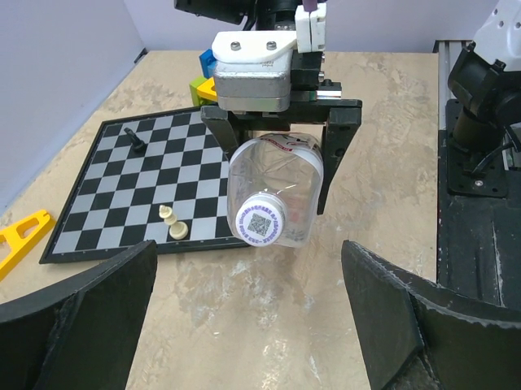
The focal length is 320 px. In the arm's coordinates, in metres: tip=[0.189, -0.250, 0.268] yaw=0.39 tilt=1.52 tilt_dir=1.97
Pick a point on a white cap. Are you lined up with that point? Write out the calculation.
White cap: pixel (260, 222)
Where the gripper would land if lowered vertically: (302, 364)
Offset right in the image ~ 0.001 m
Offset up in the image ~ 0.033 m
Image right, in the arm's axes = (cos(yaw), sin(yaw)) = (cos(0.39), sin(0.39)) = (0.925, 0.380)
Image up, in the arm's axes = (-sin(yaw), cos(yaw)) = (-0.380, 0.925)
Move = offset right * image right + offset up * image up = 0.001 * (0.925, 0.380) + 0.033 * (-0.380, 0.925) = (-0.012, 0.031) m
Target = tip + move = (0.189, -0.250) + (-0.012, 0.031) = (0.177, -0.219) m
Distance to move = sqrt((-0.012)**2 + 0.031**2) = 0.033 m
Lined up (within 0.02 m)? 0.033 >= 0.02, so no
